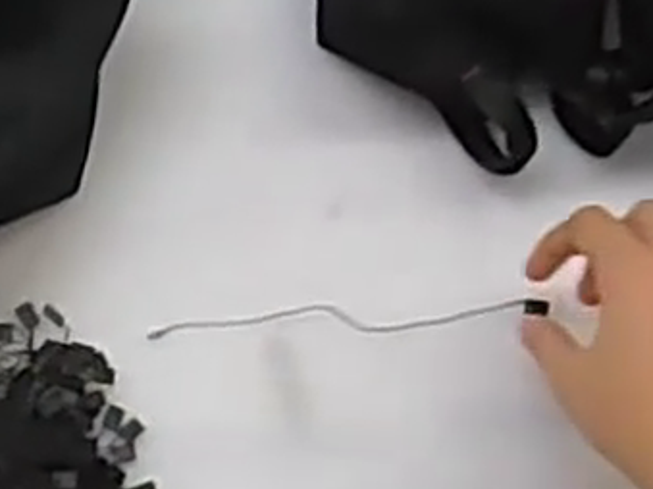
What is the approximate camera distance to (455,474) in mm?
594

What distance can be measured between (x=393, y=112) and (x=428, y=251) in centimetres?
6.2

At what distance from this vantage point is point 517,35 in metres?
0.574

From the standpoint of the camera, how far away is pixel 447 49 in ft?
1.935

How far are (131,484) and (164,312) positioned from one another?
7.1 cm

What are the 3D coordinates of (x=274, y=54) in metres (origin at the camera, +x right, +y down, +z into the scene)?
(-0.023, -0.081, 0.607)

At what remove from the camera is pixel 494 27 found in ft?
1.891

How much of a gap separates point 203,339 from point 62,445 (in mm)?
73

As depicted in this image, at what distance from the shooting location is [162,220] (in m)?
0.586

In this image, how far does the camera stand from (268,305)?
588mm

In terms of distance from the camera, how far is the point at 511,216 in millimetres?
616

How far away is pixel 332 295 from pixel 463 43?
0.116m

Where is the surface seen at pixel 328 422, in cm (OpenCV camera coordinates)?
(0.1, 7.4, 58.6)

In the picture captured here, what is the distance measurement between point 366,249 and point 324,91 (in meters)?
0.070

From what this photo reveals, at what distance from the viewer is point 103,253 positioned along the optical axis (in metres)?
0.576

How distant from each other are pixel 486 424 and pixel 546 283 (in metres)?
0.064

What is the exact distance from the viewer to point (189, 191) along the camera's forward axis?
0.592 metres

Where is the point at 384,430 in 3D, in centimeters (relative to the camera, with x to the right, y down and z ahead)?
(2.4, 7.8, 59.0)
